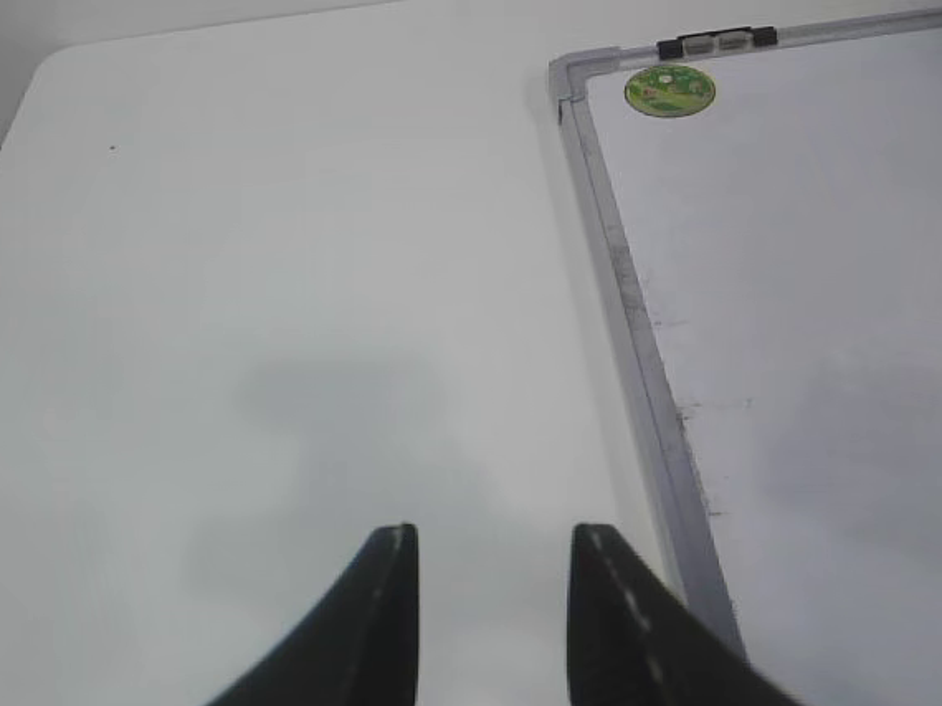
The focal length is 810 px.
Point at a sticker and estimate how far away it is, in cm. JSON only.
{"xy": [671, 91], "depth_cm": 53.9}
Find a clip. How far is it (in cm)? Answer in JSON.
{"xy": [718, 40], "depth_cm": 56.6}
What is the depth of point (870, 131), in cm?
49.9
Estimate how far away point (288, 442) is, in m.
0.39
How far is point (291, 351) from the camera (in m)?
0.42
